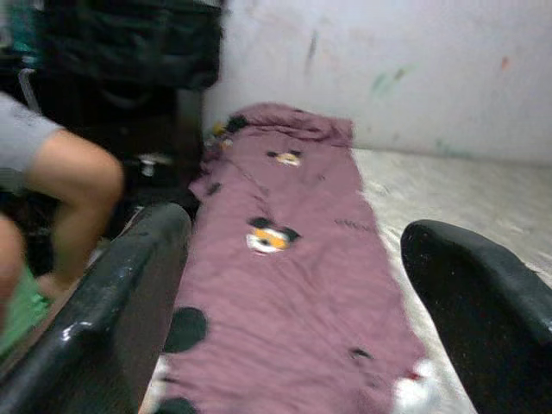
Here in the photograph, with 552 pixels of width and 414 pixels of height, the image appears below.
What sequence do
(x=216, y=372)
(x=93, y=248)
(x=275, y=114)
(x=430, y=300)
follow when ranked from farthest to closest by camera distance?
(x=275, y=114) > (x=93, y=248) > (x=216, y=372) > (x=430, y=300)

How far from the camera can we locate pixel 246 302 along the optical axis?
0.57 m

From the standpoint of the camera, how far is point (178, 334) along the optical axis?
515 mm

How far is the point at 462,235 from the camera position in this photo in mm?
80

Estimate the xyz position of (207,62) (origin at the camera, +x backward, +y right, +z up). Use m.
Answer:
(-0.933, -0.186, 0.395)

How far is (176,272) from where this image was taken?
0.299ft

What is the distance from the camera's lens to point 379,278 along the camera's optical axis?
668 millimetres

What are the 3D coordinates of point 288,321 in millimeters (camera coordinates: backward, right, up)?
(-544, 18, -174)

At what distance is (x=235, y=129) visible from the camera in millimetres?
1270

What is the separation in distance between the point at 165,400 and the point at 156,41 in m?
0.80

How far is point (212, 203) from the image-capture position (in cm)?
86.6

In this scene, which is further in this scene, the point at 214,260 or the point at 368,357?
the point at 214,260

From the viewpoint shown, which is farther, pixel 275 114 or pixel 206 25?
pixel 275 114

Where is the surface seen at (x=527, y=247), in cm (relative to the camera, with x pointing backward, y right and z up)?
(-85.7, 62.3, -9.5)

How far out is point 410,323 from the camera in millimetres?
605

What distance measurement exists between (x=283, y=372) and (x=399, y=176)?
2.951 ft

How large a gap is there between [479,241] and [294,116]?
1.25m

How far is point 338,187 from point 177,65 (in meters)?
0.53

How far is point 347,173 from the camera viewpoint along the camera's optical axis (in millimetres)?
1068

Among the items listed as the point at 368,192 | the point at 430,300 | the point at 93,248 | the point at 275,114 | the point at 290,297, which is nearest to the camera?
the point at 430,300

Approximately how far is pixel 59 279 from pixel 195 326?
0.54 meters

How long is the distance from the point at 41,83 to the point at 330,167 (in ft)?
2.68

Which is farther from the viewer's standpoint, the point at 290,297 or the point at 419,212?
the point at 419,212
